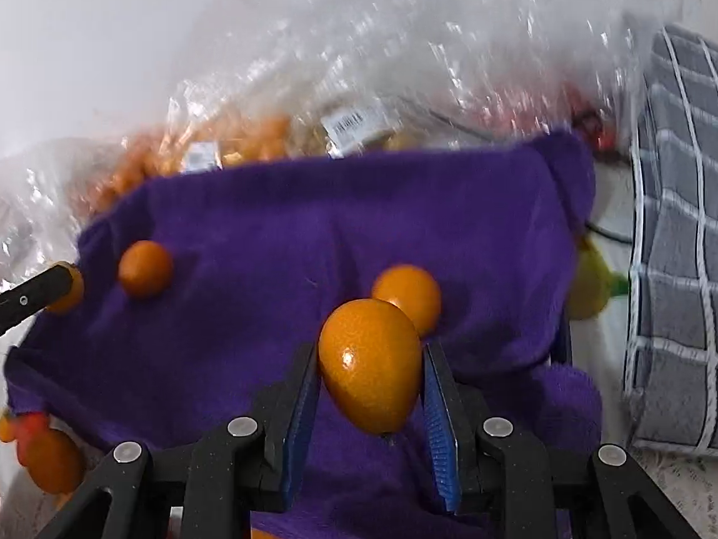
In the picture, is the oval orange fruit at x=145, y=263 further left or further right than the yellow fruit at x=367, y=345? left
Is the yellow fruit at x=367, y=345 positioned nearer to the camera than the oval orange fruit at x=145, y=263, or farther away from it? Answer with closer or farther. closer
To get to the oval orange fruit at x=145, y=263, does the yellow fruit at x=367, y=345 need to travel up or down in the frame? up
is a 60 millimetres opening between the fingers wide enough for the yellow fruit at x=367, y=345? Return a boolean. True
